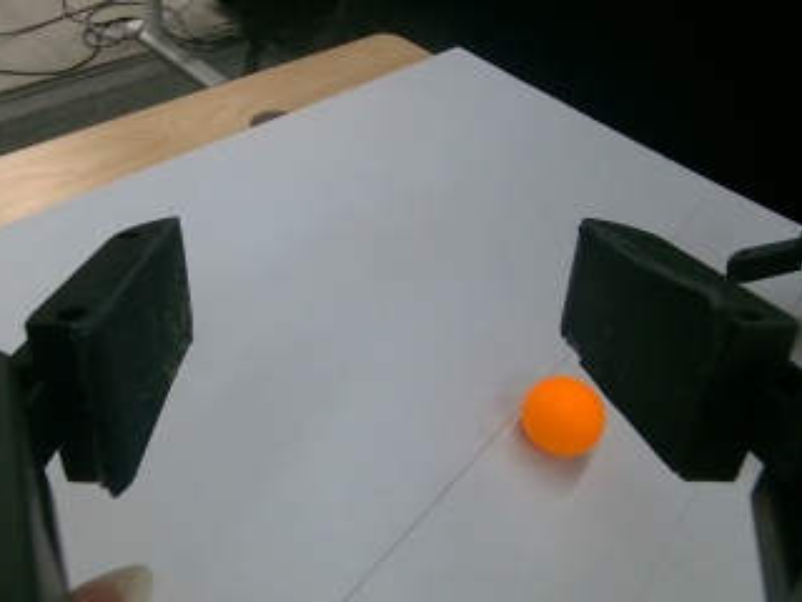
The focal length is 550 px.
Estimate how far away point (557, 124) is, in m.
0.529
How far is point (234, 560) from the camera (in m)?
0.233
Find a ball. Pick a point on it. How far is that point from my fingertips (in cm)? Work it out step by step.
Where the fingertips would meet: pixel (366, 277), depth ~ 10.8 cm
Ball: pixel (565, 415), depth ~ 26.4 cm
Forward = object depth - fingertip depth = 26.4 - 10.8 = 15.6 cm
Right of the fingertips ~ 10.3 cm
Down from the fingertips ~ 6.0 cm
Distance = sqrt(forward**2 + right**2 + down**2) = sqrt(15.6**2 + 10.3**2 + 6.0**2) = 19.6 cm
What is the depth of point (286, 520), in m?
0.246
